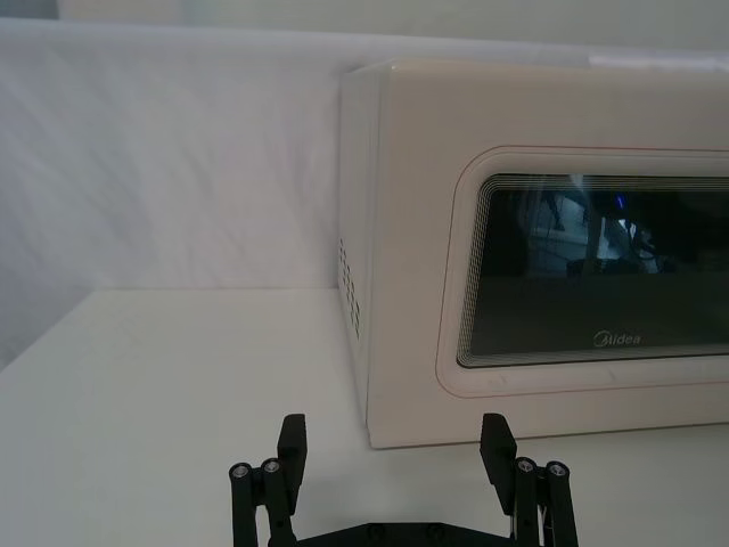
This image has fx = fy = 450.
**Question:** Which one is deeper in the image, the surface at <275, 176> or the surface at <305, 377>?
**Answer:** surface at <275, 176>

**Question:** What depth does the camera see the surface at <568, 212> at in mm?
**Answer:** 253

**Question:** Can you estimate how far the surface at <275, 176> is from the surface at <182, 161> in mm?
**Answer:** 99

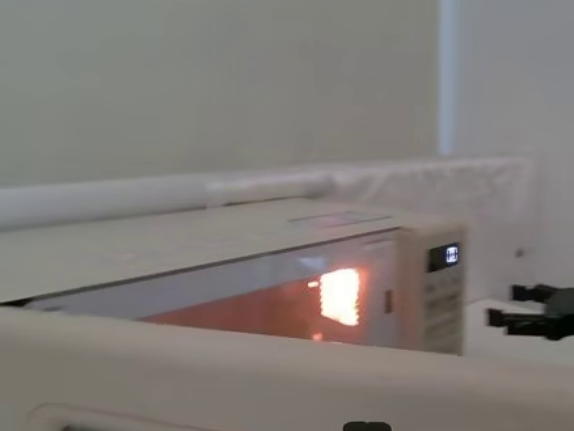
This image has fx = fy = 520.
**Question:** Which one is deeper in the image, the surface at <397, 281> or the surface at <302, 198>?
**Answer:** surface at <302, 198>

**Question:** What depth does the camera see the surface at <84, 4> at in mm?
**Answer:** 662

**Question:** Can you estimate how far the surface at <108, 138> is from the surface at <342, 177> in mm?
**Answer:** 324

